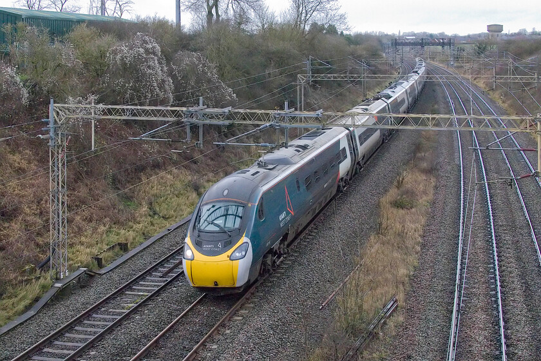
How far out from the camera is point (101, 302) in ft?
45.6

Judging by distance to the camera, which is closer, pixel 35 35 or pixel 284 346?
pixel 284 346

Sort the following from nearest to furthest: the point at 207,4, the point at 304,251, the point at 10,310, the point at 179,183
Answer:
the point at 10,310, the point at 304,251, the point at 179,183, the point at 207,4

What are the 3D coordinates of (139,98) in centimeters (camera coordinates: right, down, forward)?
(-674, -419, 2786)

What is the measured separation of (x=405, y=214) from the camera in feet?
68.6

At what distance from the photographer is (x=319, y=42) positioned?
52.6 metres

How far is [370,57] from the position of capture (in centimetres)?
7019

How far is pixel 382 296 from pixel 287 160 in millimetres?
5171

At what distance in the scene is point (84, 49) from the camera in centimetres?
2850

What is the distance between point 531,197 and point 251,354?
16.2 metres

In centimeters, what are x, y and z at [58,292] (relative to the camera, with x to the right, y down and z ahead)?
(-582, 307, 1488)

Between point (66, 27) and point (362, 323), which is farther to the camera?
point (66, 27)

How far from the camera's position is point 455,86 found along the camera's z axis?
61.5 m

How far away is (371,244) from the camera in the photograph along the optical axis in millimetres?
17938

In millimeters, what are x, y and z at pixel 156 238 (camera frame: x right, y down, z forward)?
(-4053, 2044, 19219)

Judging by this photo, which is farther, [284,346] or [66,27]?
[66,27]

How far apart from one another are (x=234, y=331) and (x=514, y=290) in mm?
7557

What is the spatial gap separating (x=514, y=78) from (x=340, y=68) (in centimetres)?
1946

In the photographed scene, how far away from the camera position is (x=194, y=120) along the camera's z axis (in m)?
17.5

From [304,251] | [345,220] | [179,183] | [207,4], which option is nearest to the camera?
[304,251]

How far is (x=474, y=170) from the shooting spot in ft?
89.6

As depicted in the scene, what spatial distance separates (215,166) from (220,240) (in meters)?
16.4

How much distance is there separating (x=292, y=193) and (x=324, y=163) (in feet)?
12.0
